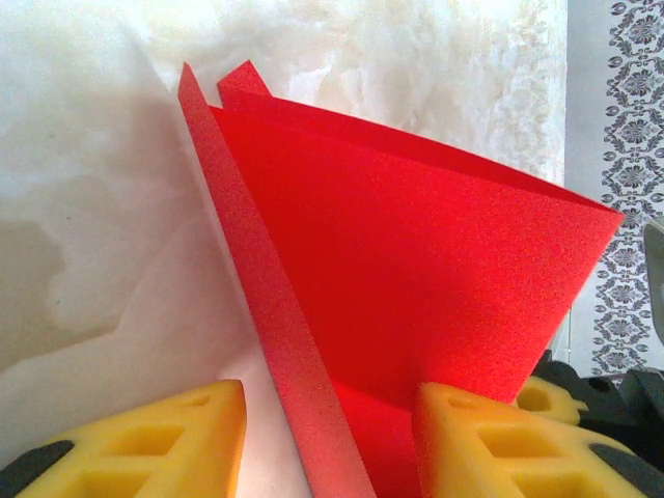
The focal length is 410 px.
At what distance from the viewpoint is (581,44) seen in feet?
1.718

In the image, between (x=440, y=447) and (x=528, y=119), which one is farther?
(x=528, y=119)

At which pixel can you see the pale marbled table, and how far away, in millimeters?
(93, 208), 74 millimeters

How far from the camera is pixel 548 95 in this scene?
40.3 cm

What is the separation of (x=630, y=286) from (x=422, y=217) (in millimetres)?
671

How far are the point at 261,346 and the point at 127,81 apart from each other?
6.8 centimetres

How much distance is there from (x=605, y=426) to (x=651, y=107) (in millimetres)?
557

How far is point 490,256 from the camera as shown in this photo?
8.5 cm

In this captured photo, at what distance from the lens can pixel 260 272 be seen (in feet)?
0.274

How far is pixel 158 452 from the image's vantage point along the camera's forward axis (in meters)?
0.073

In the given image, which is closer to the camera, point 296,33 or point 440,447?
point 440,447

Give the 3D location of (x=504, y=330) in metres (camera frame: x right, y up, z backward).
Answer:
(0.040, -0.017, -0.091)

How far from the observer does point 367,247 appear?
0.090 m

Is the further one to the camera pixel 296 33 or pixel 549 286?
pixel 296 33

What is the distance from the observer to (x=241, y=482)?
0.108 m

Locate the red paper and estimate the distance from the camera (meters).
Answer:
(415, 270), 0.090 meters

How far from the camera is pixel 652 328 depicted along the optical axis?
1.971ft

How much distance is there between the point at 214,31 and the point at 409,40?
101 mm

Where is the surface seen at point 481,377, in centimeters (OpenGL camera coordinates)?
(3.7, -2.9, -9.5)
